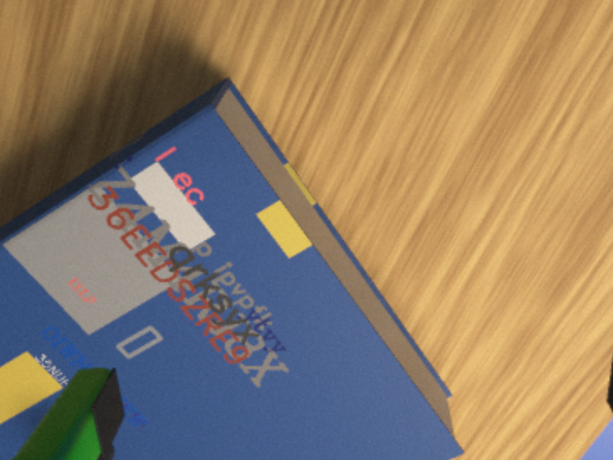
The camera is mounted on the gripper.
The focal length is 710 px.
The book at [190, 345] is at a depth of 24 centimeters.
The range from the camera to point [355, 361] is 24 centimeters.
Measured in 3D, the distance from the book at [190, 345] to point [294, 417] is 5 centimeters.
